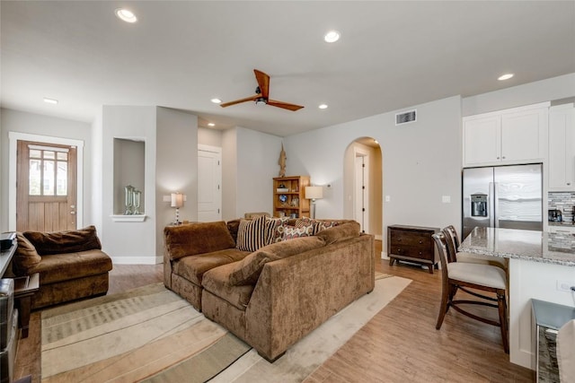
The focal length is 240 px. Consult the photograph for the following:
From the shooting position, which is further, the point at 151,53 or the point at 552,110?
the point at 552,110

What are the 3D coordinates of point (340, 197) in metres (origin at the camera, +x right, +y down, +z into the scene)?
(1.23, 0.15, 5.62)

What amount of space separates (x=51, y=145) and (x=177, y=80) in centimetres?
389

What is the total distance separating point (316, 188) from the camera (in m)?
5.62

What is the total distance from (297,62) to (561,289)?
3.11 metres

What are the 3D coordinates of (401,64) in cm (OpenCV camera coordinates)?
(143, -160, 302)

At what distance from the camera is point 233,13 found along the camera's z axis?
2.14 metres

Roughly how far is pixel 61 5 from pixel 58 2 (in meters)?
0.04

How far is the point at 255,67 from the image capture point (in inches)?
121

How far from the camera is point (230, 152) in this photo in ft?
19.6

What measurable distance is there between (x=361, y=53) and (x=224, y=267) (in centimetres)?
283

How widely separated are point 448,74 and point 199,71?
3.37 metres

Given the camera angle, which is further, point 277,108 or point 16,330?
point 277,108

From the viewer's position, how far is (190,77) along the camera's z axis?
3.35 m

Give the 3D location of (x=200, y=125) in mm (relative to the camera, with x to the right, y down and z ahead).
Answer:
(-2057, -1577, 5703)

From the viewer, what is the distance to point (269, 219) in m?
3.35

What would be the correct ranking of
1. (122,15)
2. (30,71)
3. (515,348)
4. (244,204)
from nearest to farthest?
(515,348) → (122,15) → (30,71) → (244,204)

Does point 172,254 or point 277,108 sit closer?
point 172,254

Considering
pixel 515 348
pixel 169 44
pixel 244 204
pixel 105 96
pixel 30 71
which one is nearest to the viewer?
pixel 515 348

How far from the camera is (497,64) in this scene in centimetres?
303

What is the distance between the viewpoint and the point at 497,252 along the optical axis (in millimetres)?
1694

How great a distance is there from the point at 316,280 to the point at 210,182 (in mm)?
4524

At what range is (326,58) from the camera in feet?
9.45
